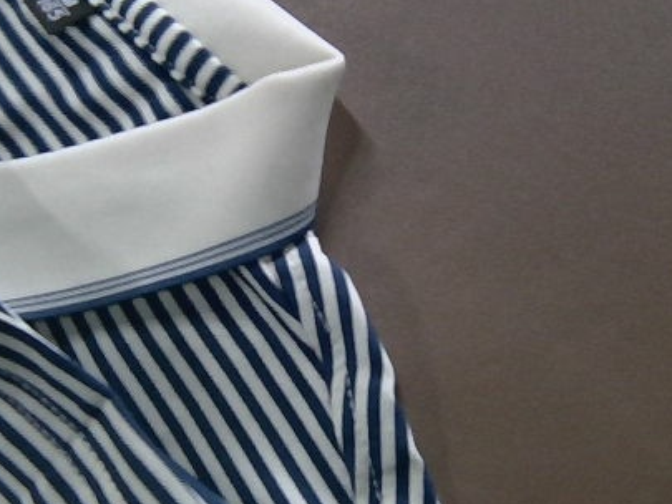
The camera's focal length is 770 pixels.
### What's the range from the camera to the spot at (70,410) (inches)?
approx. 6.9 in

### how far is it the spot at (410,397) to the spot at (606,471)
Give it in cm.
approx. 4.6 cm

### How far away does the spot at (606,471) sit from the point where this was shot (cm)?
approx. 16.9 cm

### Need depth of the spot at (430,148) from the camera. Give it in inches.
approx. 7.5 in

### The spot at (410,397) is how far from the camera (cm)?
approx. 17.7 cm

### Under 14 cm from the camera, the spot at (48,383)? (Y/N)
N

